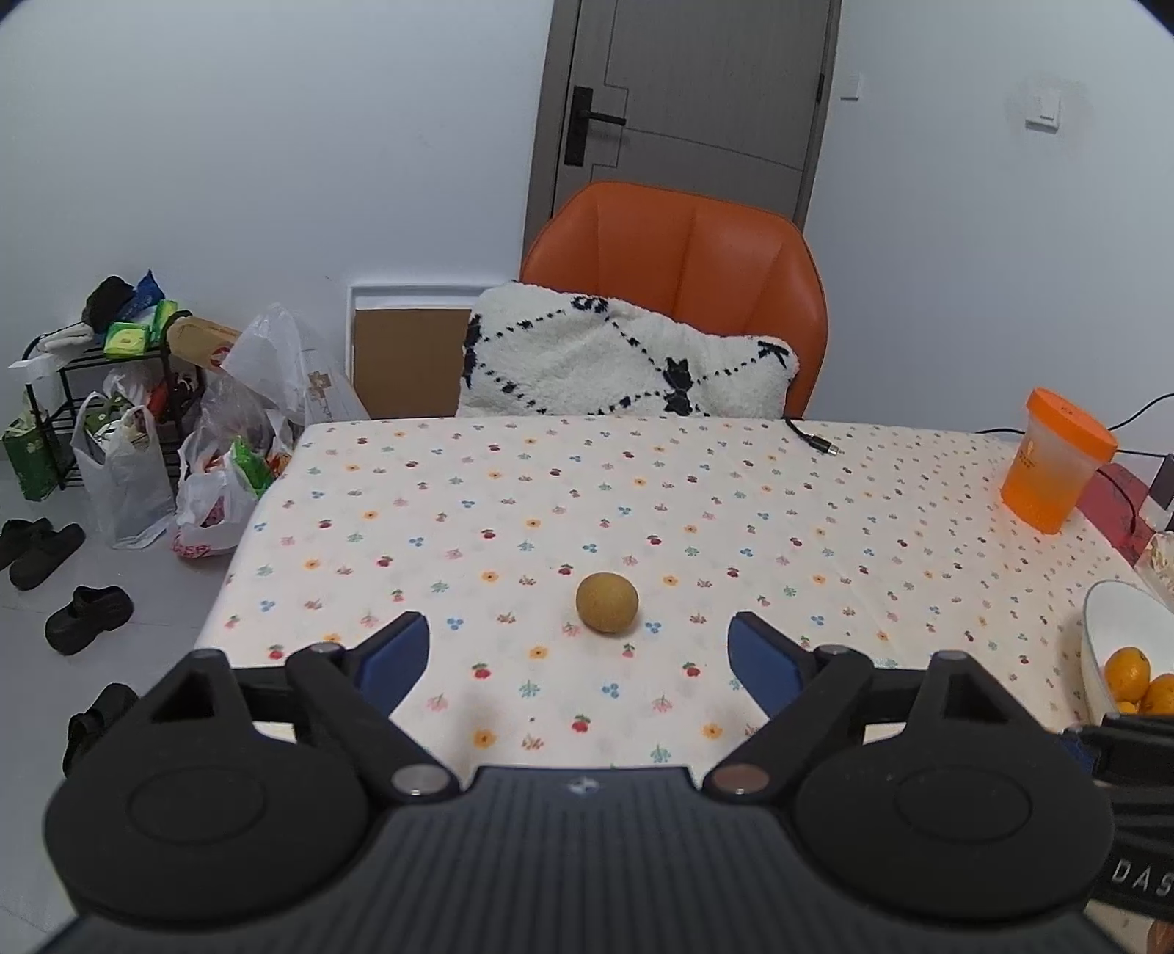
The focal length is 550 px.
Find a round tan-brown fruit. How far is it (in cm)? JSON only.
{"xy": [607, 602], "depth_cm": 22.9}
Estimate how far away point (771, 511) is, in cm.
33.3
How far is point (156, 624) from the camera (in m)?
0.970
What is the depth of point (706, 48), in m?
1.152
